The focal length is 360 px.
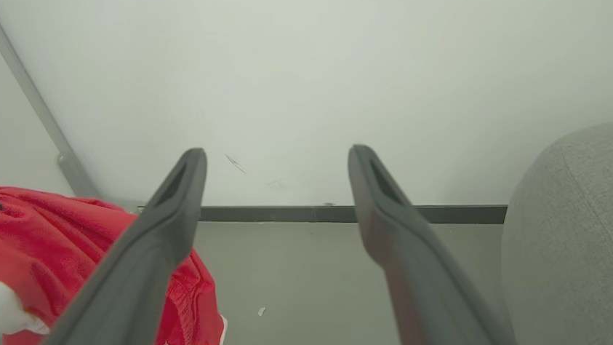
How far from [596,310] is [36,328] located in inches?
14.45

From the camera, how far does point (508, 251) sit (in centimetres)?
46.3

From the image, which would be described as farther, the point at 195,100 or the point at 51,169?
the point at 51,169

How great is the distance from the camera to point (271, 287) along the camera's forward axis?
720 millimetres

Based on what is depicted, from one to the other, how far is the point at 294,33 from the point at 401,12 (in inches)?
6.53

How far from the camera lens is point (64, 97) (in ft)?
2.475

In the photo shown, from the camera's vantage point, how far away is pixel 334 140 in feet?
2.288

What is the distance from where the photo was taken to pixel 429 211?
75.4cm

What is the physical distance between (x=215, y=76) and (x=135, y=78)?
0.183m

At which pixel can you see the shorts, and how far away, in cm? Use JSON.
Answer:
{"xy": [39, 250], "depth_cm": 18.5}

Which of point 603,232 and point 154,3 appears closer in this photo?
point 603,232

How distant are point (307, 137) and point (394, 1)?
11.11 inches

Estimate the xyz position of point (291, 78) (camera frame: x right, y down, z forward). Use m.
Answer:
(-0.026, -0.167, 0.634)

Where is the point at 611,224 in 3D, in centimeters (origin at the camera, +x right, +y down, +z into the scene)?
(23.1, 3.9, 30.0)

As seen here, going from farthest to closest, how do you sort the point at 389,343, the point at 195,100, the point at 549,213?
the point at 195,100, the point at 389,343, the point at 549,213

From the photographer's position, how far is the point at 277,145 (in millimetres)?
730

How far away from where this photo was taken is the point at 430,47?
1.845 feet

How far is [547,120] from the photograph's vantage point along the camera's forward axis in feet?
1.986
